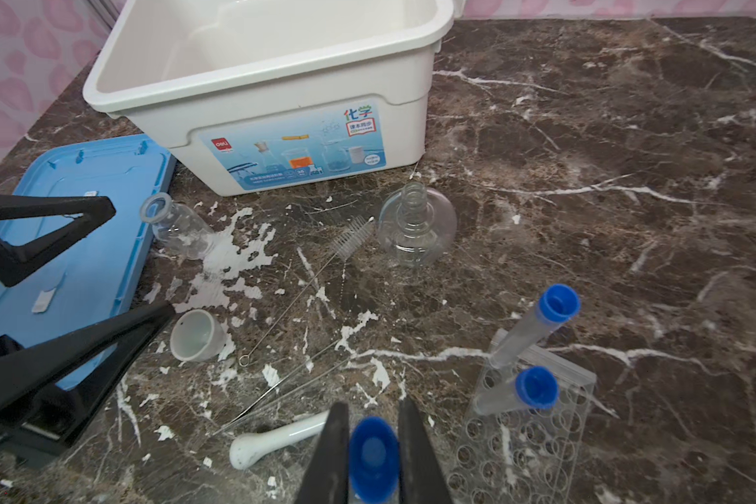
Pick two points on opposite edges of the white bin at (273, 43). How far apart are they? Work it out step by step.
Real span ≈ 30.9 cm
Edges: (84, 93), (444, 34)
Span in pixels = √((444 - 84)² + (93 - 34)²) = 365 px
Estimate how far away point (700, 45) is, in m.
0.430
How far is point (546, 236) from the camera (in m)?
0.343
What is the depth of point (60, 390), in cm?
16.5
